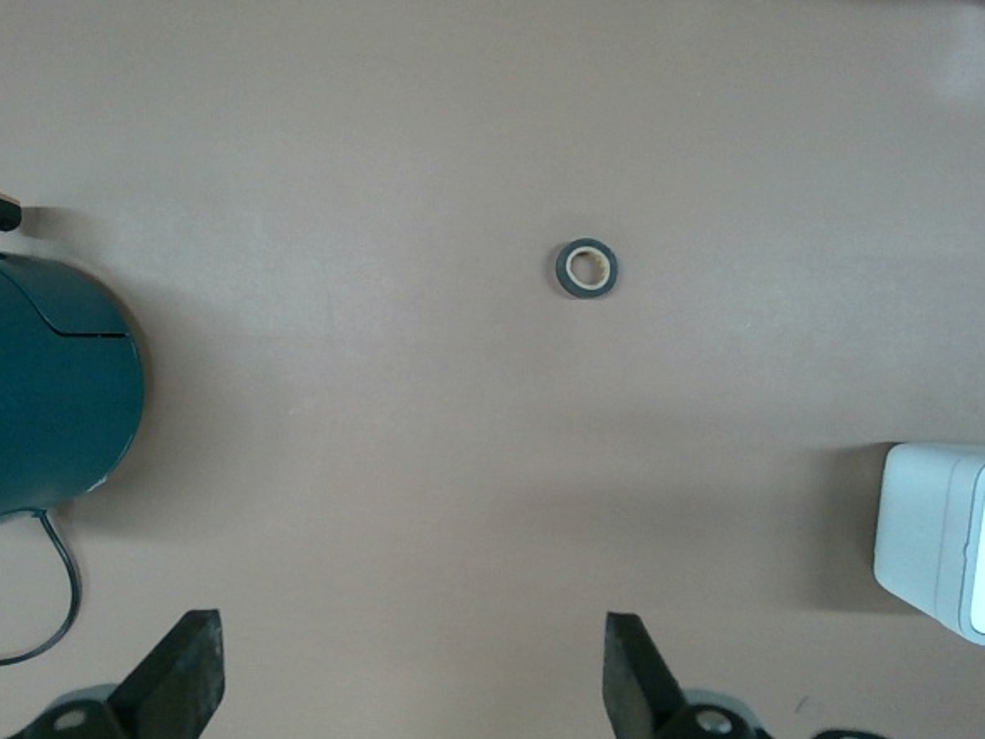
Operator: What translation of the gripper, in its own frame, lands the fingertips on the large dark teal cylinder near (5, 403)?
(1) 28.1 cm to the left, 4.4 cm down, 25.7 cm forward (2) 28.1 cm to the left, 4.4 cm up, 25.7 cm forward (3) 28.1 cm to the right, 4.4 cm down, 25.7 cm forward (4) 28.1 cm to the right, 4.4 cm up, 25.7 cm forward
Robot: 2
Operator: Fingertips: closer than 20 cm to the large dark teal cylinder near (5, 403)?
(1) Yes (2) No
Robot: 2
